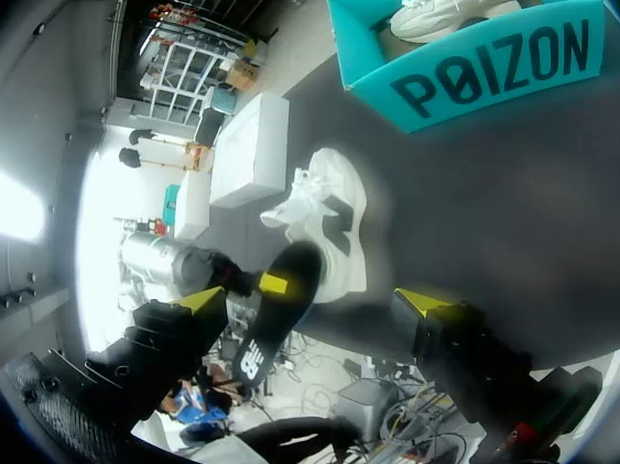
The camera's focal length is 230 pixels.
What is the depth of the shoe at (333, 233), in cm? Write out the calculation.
Actual size: about 23.0 cm
Endpoints: (295, 175), (366, 282)
Size in pixels = sqrt((366 - 295)^2 + (282 - 175)^2) = 128 px
Distance from the camera = focal length * actual size / size in pixels = 230 * 23.0 / 128 = 41.3 cm
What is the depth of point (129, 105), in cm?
345.9
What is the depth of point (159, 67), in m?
2.871
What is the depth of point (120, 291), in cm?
106.4
